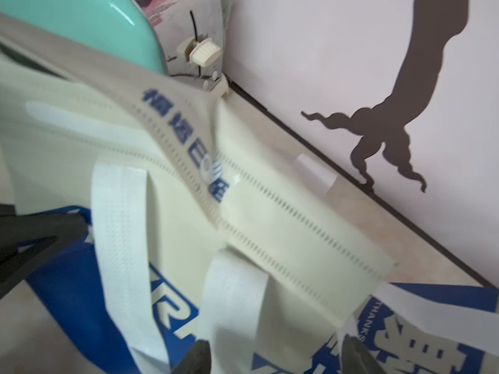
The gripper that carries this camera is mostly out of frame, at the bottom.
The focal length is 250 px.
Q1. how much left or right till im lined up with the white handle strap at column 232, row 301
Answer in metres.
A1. left by 0.018 m

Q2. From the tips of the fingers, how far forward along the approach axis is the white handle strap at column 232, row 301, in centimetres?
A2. around 1.4 cm

